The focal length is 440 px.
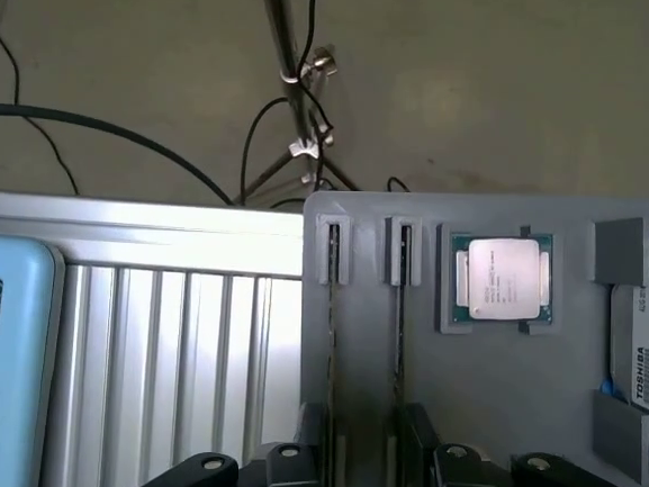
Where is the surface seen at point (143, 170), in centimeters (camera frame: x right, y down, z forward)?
(-45.1, -18.2, 110.6)

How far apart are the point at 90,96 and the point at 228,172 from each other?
0.404 metres

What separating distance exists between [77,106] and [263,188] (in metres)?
0.528

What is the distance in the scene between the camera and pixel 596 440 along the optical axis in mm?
234

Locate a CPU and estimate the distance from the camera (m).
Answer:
[503, 281], 0.229 m

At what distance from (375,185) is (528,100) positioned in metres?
0.451

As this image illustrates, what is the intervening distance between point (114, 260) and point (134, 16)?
112.1 centimetres

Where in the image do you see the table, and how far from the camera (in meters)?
(183, 357), 0.251 meters

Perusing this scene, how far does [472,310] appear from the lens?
9.02 inches

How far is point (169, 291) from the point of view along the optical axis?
252 millimetres

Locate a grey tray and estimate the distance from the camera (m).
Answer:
(497, 391), 0.241 m

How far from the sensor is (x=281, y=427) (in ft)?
0.817

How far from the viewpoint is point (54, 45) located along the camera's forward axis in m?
1.126

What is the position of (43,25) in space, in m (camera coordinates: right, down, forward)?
(-0.716, -0.556, 1.129)

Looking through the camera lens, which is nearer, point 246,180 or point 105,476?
point 105,476

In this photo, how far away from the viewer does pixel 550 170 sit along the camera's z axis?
1.116 meters

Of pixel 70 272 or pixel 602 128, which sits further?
pixel 602 128

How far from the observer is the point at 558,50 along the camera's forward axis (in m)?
1.132

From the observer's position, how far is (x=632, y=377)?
0.707ft
